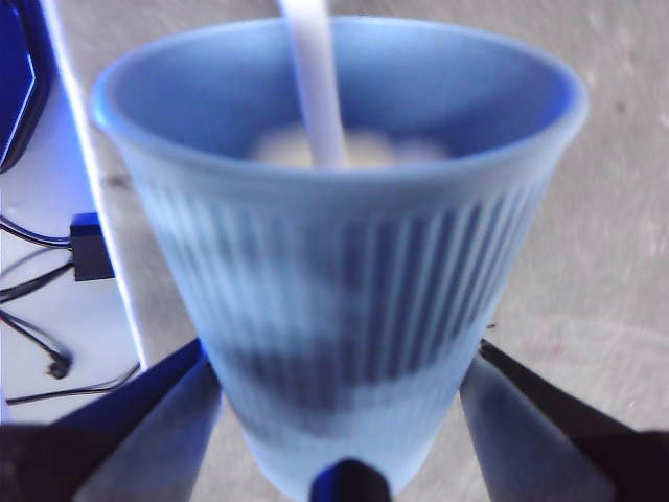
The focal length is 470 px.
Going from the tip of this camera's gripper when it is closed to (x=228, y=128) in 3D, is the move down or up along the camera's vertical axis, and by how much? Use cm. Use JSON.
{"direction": "up", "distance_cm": 5.3}

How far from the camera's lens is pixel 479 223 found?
2.47 inches

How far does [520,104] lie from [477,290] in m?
0.04

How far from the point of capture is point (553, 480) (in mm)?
83

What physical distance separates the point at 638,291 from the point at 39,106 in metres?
0.81

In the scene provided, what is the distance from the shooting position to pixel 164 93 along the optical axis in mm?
89

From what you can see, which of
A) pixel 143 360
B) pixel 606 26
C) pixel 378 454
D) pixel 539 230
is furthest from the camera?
pixel 539 230

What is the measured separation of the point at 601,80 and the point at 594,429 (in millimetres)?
212

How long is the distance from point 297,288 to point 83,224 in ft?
2.81

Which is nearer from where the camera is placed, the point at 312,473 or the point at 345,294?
the point at 345,294

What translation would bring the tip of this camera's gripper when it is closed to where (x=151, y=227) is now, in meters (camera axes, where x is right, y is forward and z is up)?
(-0.068, 0.035, 0.034)

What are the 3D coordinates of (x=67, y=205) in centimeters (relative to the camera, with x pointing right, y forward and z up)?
(-45.6, 78.4, 7.2)

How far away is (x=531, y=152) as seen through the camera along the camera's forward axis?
0.06 m

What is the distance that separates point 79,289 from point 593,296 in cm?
81.7

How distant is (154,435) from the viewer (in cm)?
8.7

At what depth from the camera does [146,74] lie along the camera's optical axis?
0.279 feet

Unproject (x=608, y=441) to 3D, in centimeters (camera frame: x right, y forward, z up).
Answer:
(4.0, 7.1, -2.9)

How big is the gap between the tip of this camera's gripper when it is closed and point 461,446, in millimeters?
232

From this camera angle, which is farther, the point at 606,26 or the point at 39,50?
the point at 39,50

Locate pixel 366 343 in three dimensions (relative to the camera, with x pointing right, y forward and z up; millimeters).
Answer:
(4, 74, -15)

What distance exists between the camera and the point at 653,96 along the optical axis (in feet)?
0.85

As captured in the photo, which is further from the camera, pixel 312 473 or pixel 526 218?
pixel 312 473

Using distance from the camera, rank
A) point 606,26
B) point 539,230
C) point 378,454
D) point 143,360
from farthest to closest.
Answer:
point 539,230
point 606,26
point 143,360
point 378,454

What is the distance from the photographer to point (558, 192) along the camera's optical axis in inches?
10.16

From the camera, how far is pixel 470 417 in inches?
4.58

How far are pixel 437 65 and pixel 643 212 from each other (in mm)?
262

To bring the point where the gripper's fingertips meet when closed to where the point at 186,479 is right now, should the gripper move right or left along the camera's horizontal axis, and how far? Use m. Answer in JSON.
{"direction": "left", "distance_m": 0.034}
